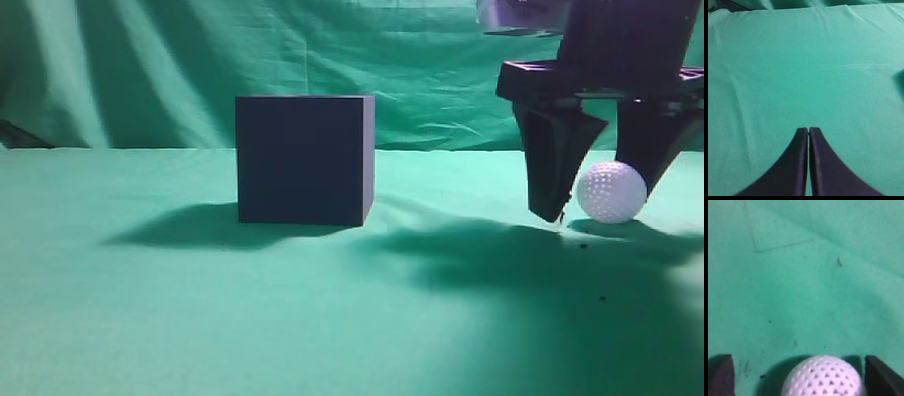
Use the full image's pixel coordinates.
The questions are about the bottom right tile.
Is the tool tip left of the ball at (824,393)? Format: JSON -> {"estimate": true}
